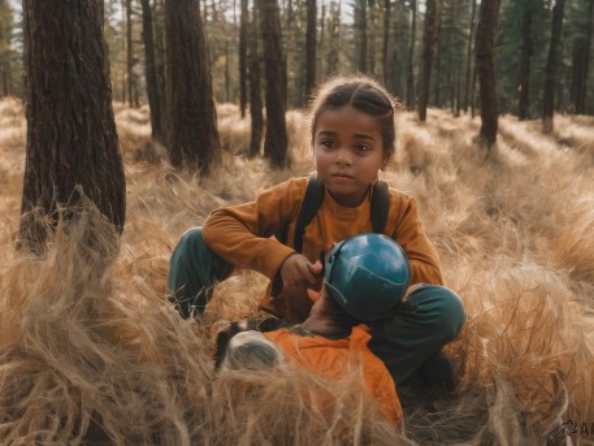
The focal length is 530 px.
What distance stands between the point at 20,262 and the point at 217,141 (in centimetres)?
506

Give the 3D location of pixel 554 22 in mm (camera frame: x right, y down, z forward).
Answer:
(7525, -5855, 15696)

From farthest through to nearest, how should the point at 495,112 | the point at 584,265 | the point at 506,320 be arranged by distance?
the point at 495,112 > the point at 584,265 > the point at 506,320

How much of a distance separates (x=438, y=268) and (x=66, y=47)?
205 cm

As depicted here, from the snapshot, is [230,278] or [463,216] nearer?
[230,278]

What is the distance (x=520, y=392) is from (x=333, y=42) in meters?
44.4

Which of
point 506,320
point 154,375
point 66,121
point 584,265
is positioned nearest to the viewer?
point 154,375

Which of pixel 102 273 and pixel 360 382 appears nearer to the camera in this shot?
pixel 360 382

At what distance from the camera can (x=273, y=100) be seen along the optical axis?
25.7 ft

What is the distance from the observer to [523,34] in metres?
26.2

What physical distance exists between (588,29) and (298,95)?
91.1 feet

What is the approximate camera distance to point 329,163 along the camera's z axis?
205 centimetres

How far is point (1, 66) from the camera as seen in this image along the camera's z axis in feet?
148

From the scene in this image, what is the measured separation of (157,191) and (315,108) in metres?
3.26

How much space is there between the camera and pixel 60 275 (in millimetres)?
2054

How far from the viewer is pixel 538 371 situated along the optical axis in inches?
75.2

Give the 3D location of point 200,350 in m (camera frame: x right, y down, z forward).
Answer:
(-0.34, 0.45, 1.88)

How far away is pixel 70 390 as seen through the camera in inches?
65.8

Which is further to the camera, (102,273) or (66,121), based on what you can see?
(66,121)

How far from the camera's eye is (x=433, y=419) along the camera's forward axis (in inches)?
74.4

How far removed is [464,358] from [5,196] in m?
4.11

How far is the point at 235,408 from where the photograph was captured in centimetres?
162

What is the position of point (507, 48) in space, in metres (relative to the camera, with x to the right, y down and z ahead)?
(13.37, -11.07, 34.06)
